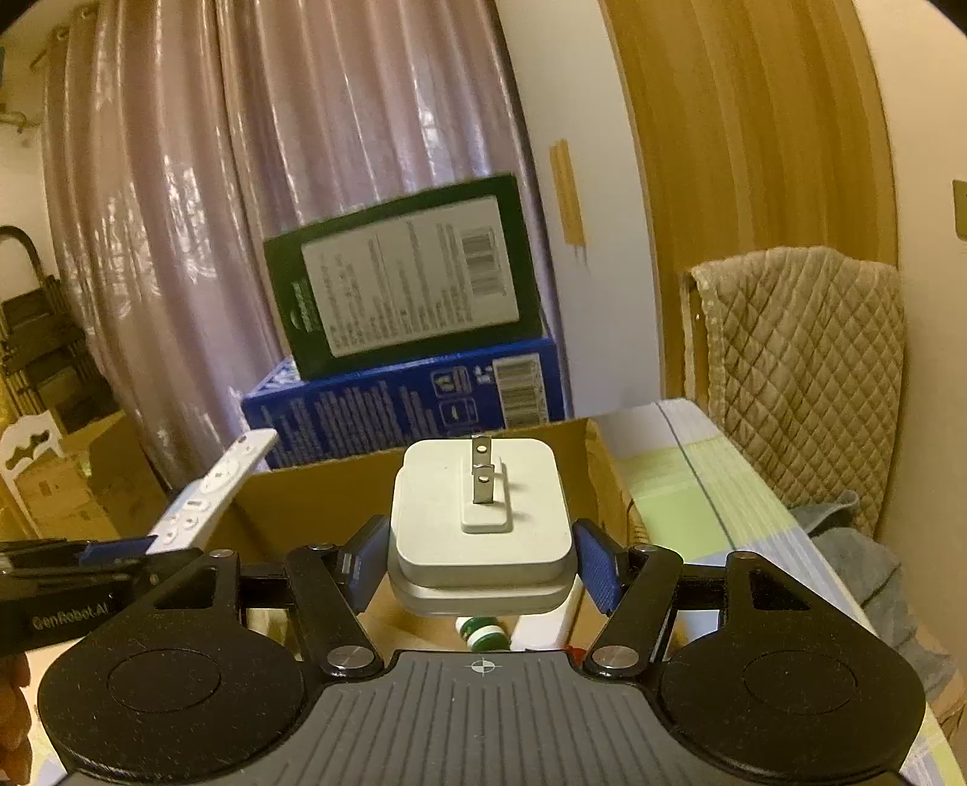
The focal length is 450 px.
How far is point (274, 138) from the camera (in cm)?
107.4
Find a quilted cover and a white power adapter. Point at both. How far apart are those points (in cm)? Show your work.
Quilted cover: at (804, 328), depth ≈ 48.3 cm
White power adapter: at (481, 539), depth ≈ 12.1 cm
Difference in the image plane ≈ 45.3 cm
Depth difference = 48.3 − 12.1 = 36.2 cm
Total distance = √(difference in the image plane² + depth difference²) = √(45.3² + 36.2²) = 58.0 cm
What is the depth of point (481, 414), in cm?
36.5
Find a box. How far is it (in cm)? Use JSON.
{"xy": [491, 389], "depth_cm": 35.5}
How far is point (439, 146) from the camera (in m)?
1.114
